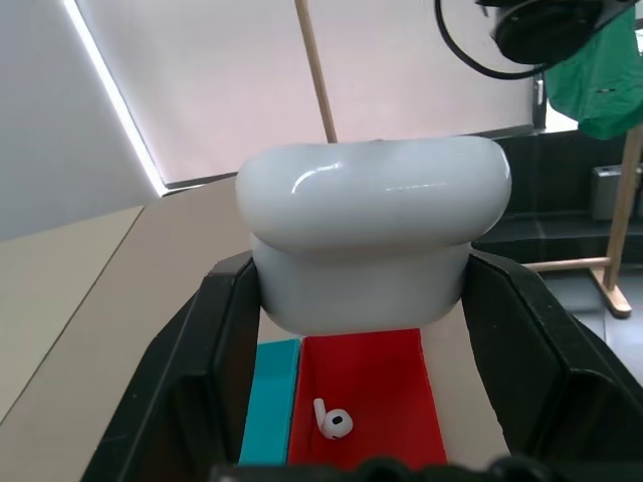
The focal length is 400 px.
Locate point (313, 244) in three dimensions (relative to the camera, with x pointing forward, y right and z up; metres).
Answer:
(0.077, -0.002, 0.000)

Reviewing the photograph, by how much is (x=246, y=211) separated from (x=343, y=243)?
0.02 metres

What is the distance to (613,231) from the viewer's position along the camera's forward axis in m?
1.11

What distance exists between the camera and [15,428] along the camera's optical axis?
284 millimetres

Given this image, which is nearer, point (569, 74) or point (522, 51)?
point (522, 51)

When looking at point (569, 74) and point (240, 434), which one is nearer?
point (240, 434)

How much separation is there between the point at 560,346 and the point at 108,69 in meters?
1.52

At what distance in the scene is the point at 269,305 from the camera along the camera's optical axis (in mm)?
94

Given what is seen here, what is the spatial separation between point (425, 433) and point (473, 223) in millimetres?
168

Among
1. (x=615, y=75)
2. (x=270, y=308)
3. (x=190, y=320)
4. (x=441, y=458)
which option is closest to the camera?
(x=190, y=320)

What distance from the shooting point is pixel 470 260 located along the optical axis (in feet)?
0.29

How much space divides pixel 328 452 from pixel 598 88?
0.92 metres

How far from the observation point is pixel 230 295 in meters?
0.08

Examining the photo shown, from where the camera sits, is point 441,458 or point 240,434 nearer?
point 240,434

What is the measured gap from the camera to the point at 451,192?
7.3cm

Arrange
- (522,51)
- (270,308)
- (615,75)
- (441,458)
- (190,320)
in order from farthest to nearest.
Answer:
(615,75) > (522,51) > (441,458) > (270,308) > (190,320)

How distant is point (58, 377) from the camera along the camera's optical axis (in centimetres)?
32.2

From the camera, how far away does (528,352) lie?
0.218 feet

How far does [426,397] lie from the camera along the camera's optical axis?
8.81 inches

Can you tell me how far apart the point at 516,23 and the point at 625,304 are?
122.6 centimetres

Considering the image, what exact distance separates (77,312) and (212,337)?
0.41 meters

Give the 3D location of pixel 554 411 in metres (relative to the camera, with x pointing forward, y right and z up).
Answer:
(0.062, 0.037, -0.026)

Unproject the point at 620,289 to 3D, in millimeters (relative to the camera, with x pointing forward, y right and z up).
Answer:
(1196, 908, -139)
